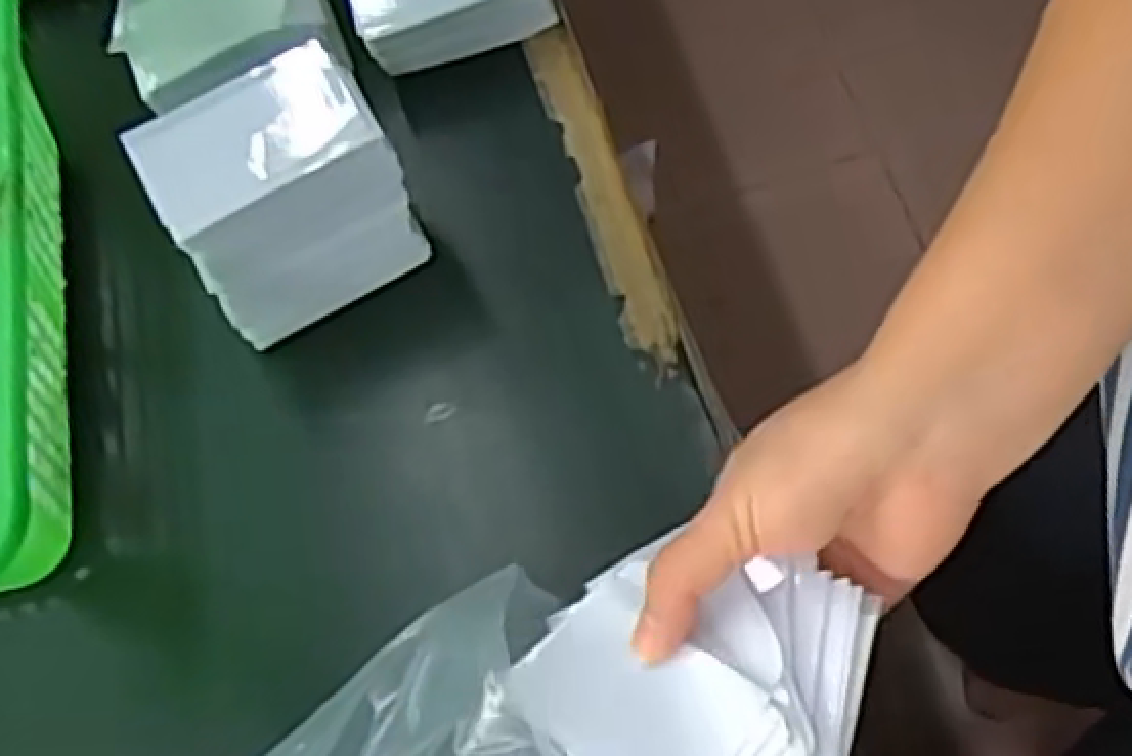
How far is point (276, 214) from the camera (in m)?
0.486
